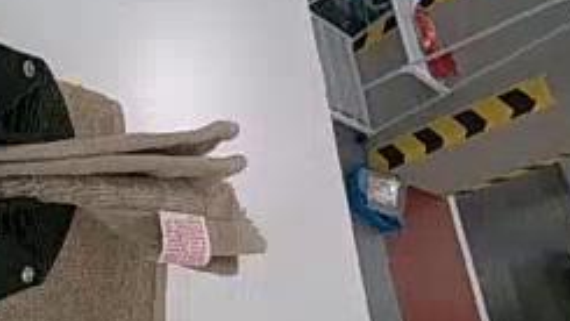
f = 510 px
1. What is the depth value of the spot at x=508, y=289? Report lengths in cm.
336.0 cm
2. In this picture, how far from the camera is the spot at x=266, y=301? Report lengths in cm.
40.3 cm
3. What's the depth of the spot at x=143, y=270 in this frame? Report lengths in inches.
12.0 in
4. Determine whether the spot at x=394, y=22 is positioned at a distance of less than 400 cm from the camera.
yes
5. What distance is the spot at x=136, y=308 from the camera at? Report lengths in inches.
11.6 in
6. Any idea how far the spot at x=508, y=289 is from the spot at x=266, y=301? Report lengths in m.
3.372 m
